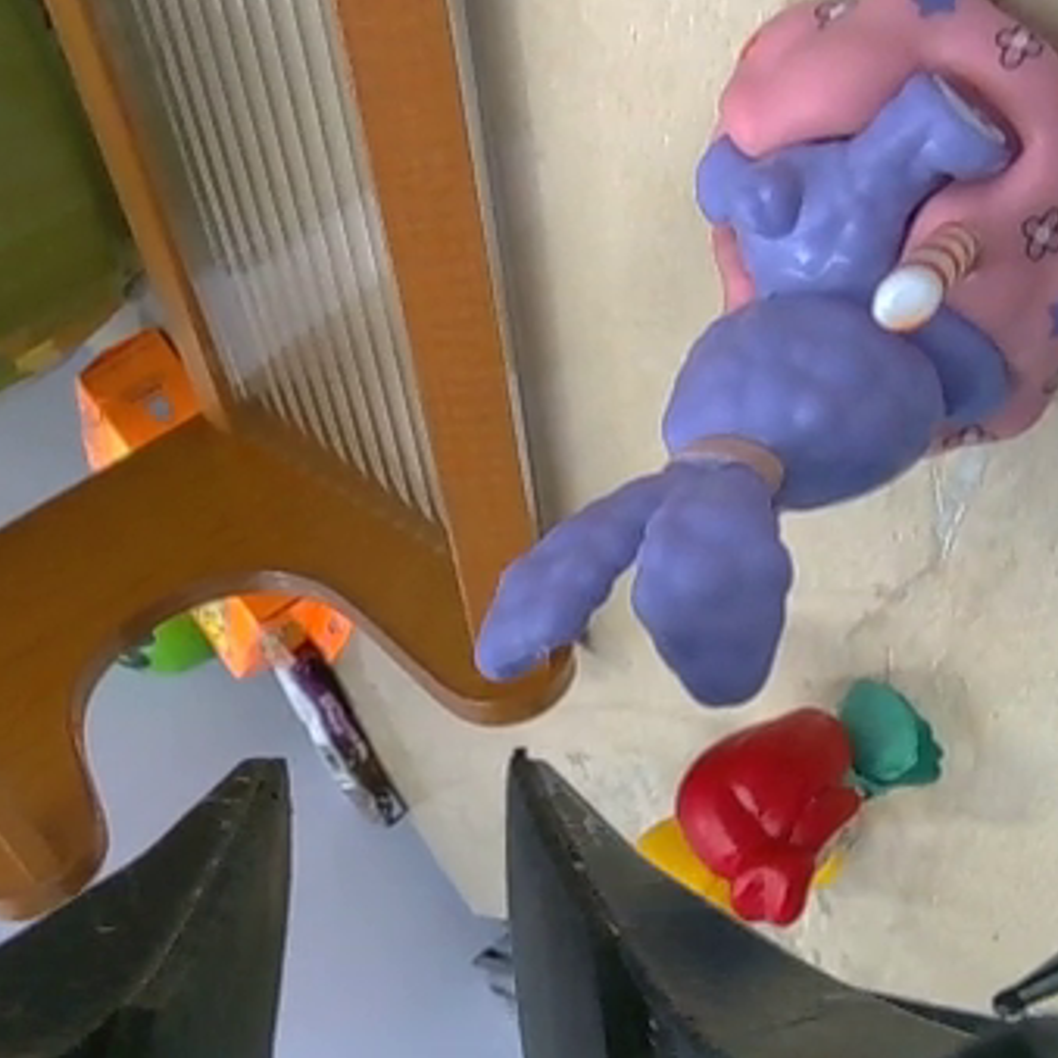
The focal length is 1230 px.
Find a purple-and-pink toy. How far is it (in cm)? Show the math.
Location: (897, 182)
Endpoints: (689, 695), (1000, 10)
Apparent size = √((1000 − 689)² + (695 − 10)²) = 752 px
True size ≈ 8.7 cm
Depth = focal length × true size ÷ apparent size = 1230 × 8.7 ÷ 752 = 14.2 cm
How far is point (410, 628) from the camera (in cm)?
35.7
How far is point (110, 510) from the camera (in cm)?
42.4
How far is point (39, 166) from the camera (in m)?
0.387
